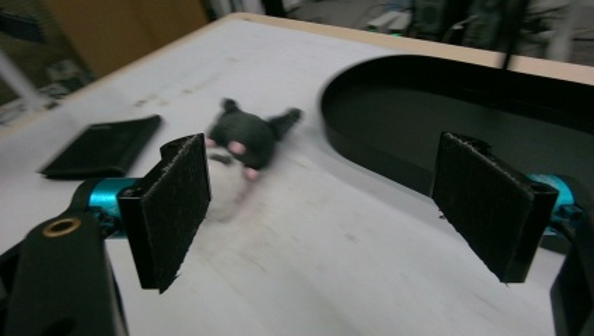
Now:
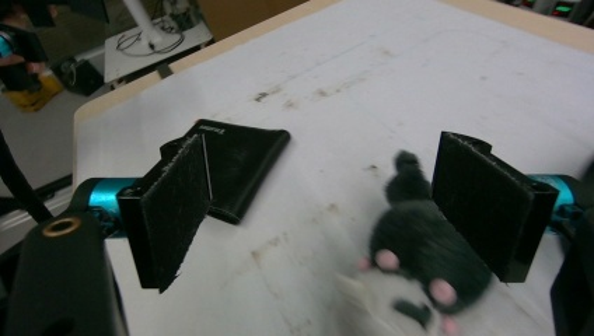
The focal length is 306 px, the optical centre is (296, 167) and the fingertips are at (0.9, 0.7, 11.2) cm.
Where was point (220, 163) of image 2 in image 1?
[110, 143]
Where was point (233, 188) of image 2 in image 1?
[119, 155]
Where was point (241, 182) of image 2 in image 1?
[125, 150]
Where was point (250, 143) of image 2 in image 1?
[130, 128]
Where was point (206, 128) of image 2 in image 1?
[97, 128]
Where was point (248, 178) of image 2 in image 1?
[131, 146]
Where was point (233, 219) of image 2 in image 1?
[119, 171]
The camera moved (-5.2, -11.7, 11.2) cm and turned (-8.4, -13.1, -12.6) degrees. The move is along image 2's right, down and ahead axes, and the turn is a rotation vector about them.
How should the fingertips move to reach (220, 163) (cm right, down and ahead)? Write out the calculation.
In image 1: (110, 143)
Lens distortion: small
With the camera's turn undone = (110, 143) rotated by (8.4, 13.1, 12.6) degrees = (204, 72)
Disparity in y = 72 - 163 = -91 px
Pixels from centre = 72 - 167 = -95 px
Depth = (focal length * move down - pixels from centre * move ahead) / disparity = (306 * (-11.7) - (-95) * 11.2) / (-91) = (-3580.2 - (-1064)) / (-91) = -2516.2 / (-91) = 27.7 cm
Right of the camera = (x - centre x) * depth / focal length = (220 - 296) * 27.7 / 306 = -6.9 cm
Down from the camera = (y - centre y) * depth / focal length = (163 - 167) * 27.7 / 306 = -0.4 cm
From the fingertips = (right, down, depth) - fingertips = (-6.9, -0.4, 27.7) - (0.9, 0.7, 11.2) = (-7.8, -1.1, 16.5) cm
Between the fingers? no
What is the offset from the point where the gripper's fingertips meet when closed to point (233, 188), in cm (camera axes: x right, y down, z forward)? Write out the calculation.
In image 1: (119, 155)
Lens distortion: small
With the camera's turn undone = (119, 155) rotated by (8.4, 13.1, 12.6) degrees = (210, 84)
Disparity in y = 84 - 188 = -104 px
Pixels from centre = 84 - 167 = -83 px
Depth = (focal length * move down - pixels from centre * move ahead) / disparity = (306 * (-11.7) - (-83) * 11.2) / (-104) = (-3580.2 - (-929.6)) / (-104) = -2650.6 / (-104) = 25.5 cm
Right of the camera = (x - centre x) * depth / focal length = (233 - 296) * 25.5 / 306 = -5.2 cm
Down from the camera = (y - centre y) * depth / focal length = (188 - 167) * 25.5 / 306 = 1.8 cm
From the fingertips = (right, down, depth) - fingertips = (-5.2, 1.8, 25.5) - (0.9, 0.7, 11.2) = (-6.1, 1.1, 14.3) cm
Between the fingers? no
